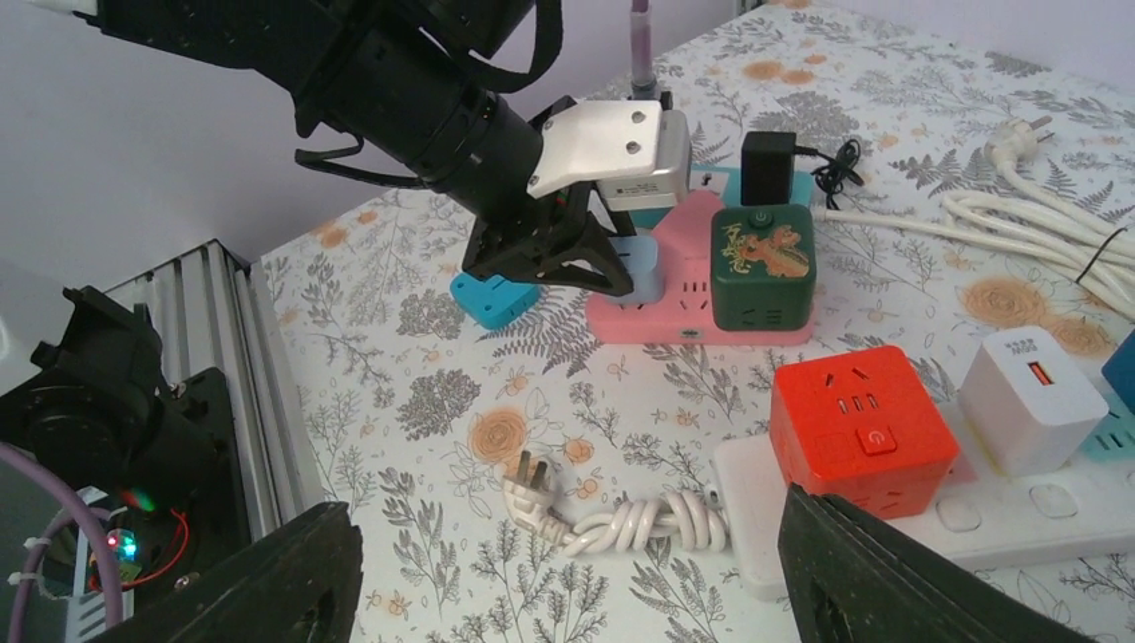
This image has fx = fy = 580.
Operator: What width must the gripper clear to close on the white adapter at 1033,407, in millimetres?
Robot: 52 mm
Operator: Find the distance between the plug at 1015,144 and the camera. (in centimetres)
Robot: 42.6 cm
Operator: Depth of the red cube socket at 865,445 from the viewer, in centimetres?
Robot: 23.6 cm
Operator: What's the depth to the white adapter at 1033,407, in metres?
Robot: 0.241 m
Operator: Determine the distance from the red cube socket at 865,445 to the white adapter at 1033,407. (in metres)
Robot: 0.077 m
